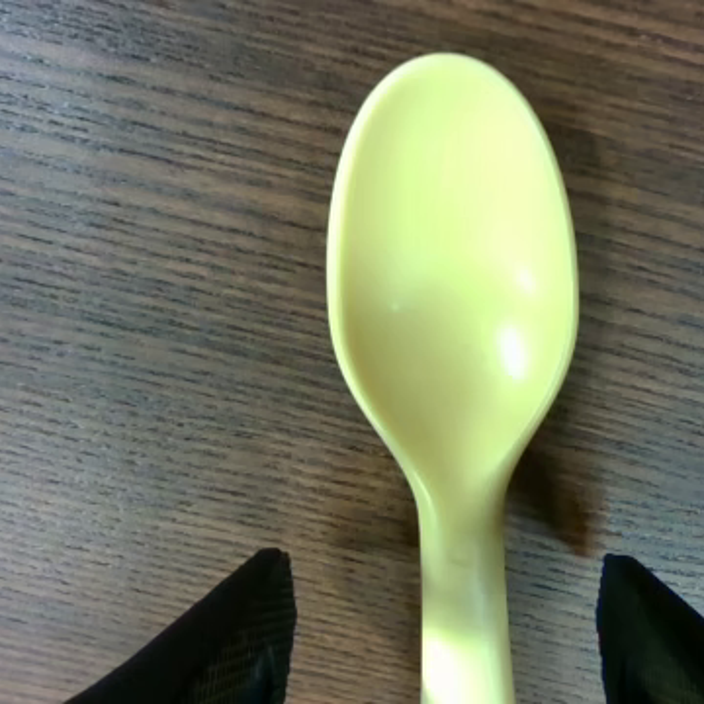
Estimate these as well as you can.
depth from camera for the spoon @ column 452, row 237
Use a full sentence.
The spoon appears at a camera distance of 0.083 m.
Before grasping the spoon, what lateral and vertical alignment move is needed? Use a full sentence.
For a straight-on approach to the spoon, shift the end effector 0.001 m right and 0.050 m up.
